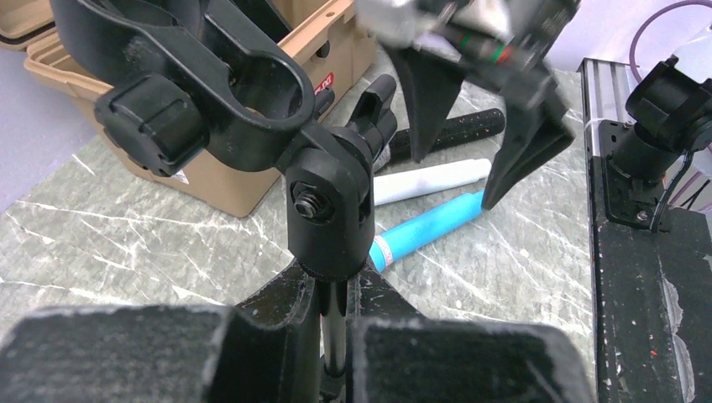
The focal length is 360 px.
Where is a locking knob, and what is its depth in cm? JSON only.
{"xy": [147, 112], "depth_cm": 6.2}
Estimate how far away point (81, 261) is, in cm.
41.4
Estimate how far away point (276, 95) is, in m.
0.081
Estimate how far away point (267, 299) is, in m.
0.084
